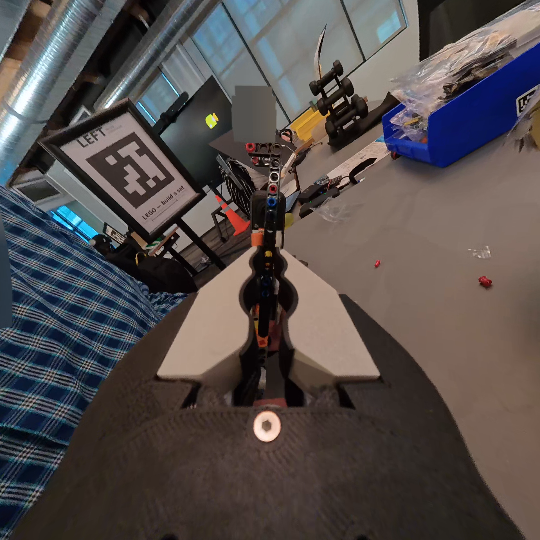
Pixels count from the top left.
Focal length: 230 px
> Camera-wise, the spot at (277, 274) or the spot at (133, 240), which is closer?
The spot at (277, 274), by the look of it.
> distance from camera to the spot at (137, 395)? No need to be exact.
Maybe 6cm.
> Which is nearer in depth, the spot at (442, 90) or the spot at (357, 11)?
The spot at (442, 90), by the look of it.
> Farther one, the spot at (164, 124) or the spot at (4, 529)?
The spot at (164, 124), it's more distant.
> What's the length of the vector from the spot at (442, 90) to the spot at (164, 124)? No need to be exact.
They're about 377cm apart.
